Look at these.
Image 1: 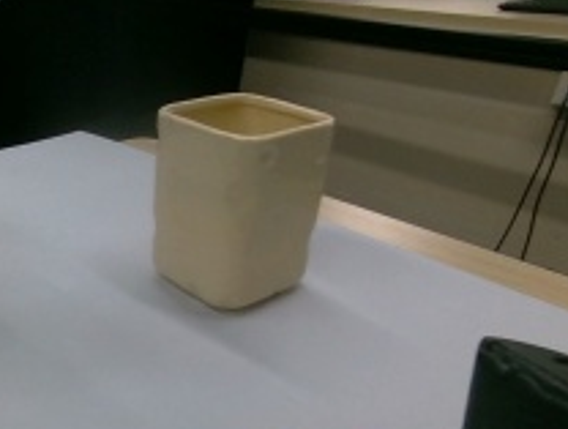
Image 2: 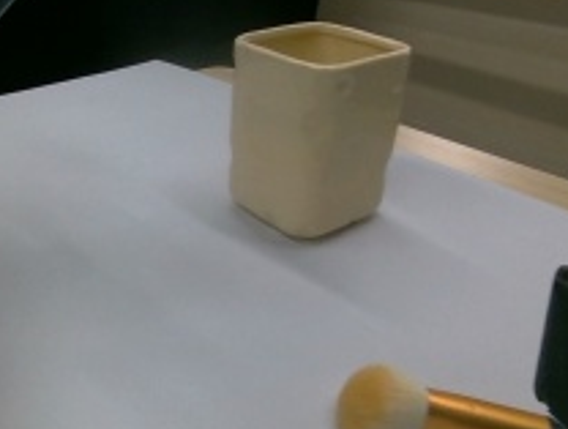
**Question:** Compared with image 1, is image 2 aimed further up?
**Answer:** no

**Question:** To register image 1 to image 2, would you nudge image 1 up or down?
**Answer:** up

